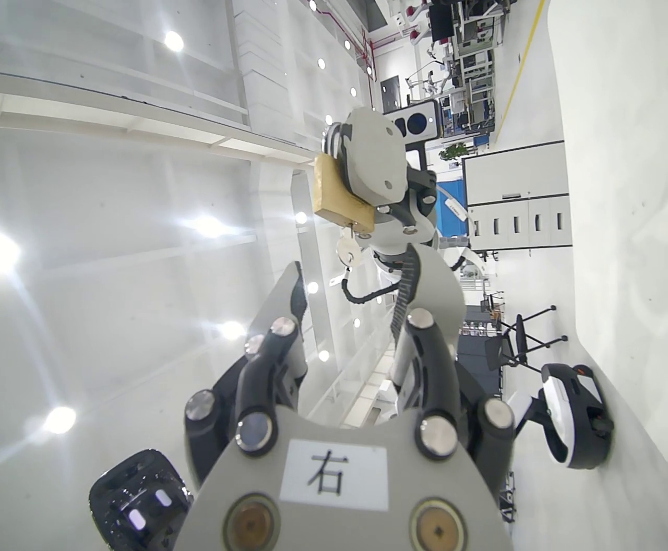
What's the distance from my viewpoint to pixel <571, 130>? Use a full sentence.
=> Relative to the camera, pixel <571, 130> sits at a depth of 0.39 m.
Length of the straight line joining pixel <543, 271> and pixel <296, 190>? Use a full sentence.
=> A straight line from pixel <543, 271> to pixel <296, 190> would be 4.30 m long.
Estimate how far from the lens pixel <296, 190> is. Use a full sentence.
=> Pixel <296, 190> sits 5.16 m from the camera.
What is the depth value of pixel <371, 399>? Use a full sentence.
=> As far as I can tell, pixel <371, 399> is 6.21 m from the camera.
Length of the straight line joining pixel <354, 346> and pixel <99, 42>? Use a full sentence.
=> From pixel <354, 346> to pixel <99, 42> it is 7.16 m.
Does the camera see pixel <484, 34> from a shorter distance than pixel <543, 271>? Reply YES or NO.
=> NO
What's the distance to pixel <99, 42> from the camera position? Use a full sentence.
=> Looking through the camera, pixel <99, 42> is about 2.66 m away.
